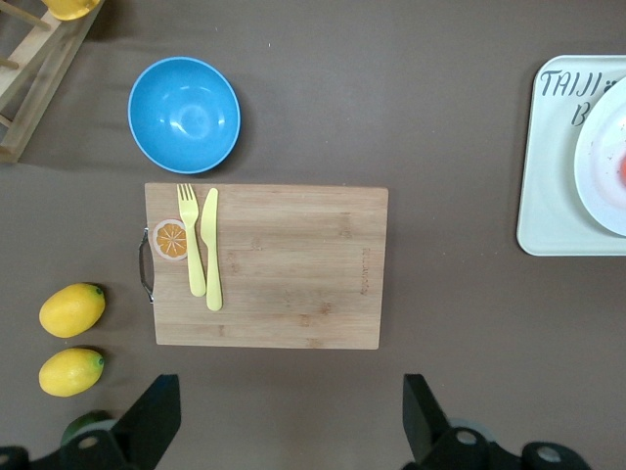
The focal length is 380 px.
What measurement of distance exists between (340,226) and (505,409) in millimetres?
396

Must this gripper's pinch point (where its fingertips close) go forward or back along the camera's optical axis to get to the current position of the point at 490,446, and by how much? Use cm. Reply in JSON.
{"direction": "back", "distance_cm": 6.4}

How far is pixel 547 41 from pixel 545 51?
0.012m

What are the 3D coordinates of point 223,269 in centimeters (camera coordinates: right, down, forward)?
(-13.0, 4.3, 53.3)

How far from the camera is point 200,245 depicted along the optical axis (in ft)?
1.711

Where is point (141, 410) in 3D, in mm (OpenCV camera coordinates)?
(-56, 55, 121)

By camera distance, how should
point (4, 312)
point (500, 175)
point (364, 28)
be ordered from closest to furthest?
point (364, 28) → point (500, 175) → point (4, 312)

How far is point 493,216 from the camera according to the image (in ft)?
1.739

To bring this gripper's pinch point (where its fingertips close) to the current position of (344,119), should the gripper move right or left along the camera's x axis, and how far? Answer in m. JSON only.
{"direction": "right", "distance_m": 0.048}

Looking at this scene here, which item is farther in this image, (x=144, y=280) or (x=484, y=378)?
(x=484, y=378)

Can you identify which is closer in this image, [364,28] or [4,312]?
[364,28]

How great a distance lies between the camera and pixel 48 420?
593 millimetres

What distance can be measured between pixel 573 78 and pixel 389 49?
0.796 feet

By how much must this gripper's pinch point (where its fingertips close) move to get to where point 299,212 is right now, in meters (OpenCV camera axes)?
(-0.012, -0.098, 0.353)

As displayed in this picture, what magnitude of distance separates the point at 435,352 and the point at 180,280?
39.2 cm

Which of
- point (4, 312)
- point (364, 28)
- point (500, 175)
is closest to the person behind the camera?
point (364, 28)

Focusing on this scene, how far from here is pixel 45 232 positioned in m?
0.530

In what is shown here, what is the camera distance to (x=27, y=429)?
59.6 centimetres

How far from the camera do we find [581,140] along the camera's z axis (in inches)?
19.74

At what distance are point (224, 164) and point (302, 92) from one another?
0.464 feet

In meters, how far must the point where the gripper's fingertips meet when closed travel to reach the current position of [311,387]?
0.452

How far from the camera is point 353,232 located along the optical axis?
1.714 ft

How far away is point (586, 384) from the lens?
582mm

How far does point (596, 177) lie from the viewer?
1.691 feet

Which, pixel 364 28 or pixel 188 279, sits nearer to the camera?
pixel 364 28

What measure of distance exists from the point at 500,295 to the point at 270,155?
1.271ft

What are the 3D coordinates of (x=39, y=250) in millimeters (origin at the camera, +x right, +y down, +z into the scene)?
(-394, 15, 535)
